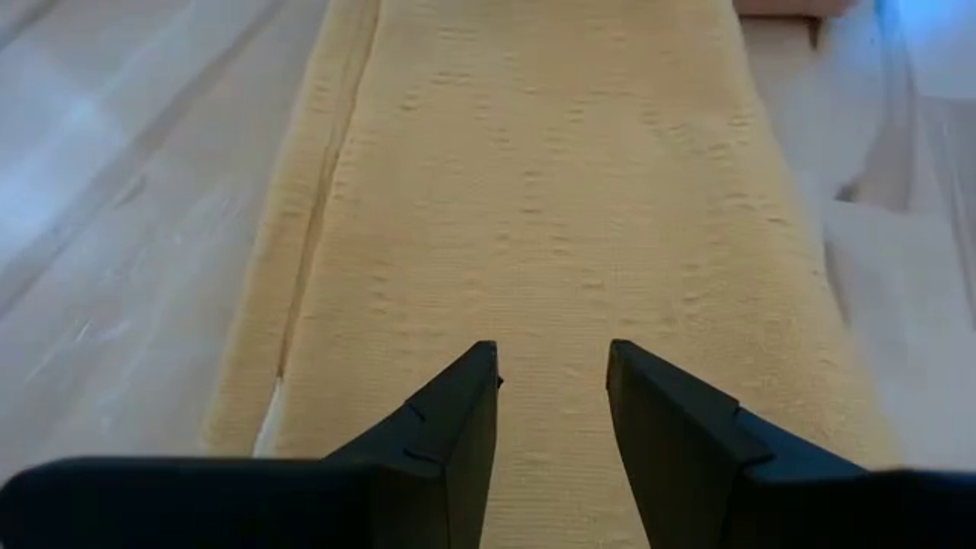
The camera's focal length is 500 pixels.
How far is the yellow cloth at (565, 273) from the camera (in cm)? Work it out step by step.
True span ~ 19.7 cm
Edge pixels: (252, 273), (822, 273)
Span in pixels = 822 - 252 = 570 px
Depth = focal length * true span / span in pixels = 500 * 19.7 / 570 = 17.3 cm
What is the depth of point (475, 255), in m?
0.179
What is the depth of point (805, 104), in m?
0.212
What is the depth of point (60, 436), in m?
0.143
